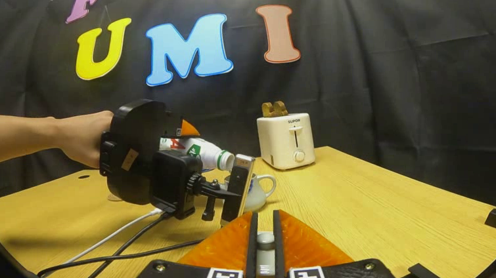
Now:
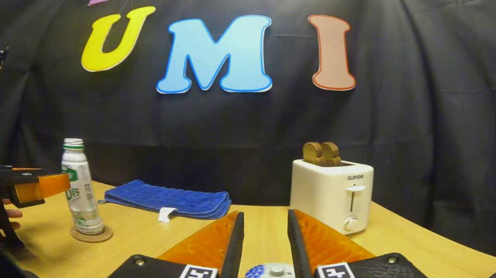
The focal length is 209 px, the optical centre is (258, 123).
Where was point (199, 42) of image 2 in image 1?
[173, 42]
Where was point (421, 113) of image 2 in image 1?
[357, 73]
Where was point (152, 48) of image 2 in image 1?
[136, 52]
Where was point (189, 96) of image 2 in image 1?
[173, 85]
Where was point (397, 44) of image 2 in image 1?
[333, 19]
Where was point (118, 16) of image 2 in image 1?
[99, 29]
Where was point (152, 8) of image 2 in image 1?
[128, 19]
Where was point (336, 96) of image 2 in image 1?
[286, 66]
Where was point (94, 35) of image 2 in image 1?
[82, 49]
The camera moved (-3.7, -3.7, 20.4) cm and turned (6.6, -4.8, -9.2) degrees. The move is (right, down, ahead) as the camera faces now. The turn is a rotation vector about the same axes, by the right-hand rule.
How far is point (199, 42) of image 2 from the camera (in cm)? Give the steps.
In image 1: (173, 42)
Lens distortion: too large to triangulate
Depth by eye: about 61.3 cm
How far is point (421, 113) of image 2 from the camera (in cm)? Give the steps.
In image 1: (357, 73)
Lens distortion: too large to triangulate
Depth by eye: about 50.5 cm
